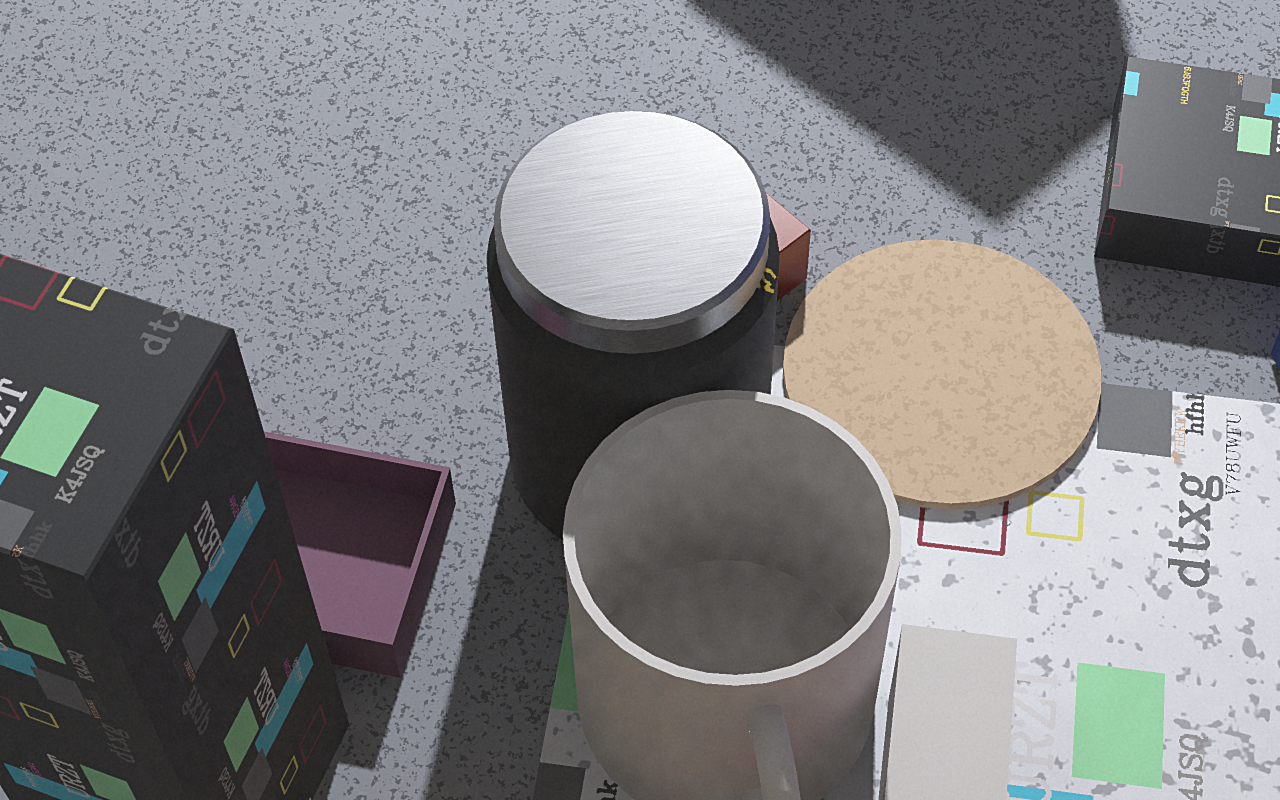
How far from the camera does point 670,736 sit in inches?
24.11

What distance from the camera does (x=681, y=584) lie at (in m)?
0.70

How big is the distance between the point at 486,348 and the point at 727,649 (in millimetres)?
140

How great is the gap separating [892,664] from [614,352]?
0.484 feet

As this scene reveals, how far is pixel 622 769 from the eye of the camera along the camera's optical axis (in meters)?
0.65

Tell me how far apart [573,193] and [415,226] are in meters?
0.17

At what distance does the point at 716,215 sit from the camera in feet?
2.03

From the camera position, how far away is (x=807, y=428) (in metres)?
0.63

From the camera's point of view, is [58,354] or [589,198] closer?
[58,354]

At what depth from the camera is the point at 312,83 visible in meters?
0.82

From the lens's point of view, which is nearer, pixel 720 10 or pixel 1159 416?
pixel 1159 416

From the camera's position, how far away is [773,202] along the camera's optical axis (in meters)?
0.75

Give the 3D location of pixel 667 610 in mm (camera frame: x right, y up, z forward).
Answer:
(8, -65, 694)

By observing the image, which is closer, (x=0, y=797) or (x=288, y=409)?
(x=0, y=797)

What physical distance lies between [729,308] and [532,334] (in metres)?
0.06

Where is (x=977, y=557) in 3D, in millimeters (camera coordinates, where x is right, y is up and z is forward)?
(106, -50, 707)

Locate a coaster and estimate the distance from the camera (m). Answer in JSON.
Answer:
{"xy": [947, 369], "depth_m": 0.741}

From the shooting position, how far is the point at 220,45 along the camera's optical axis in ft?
2.72
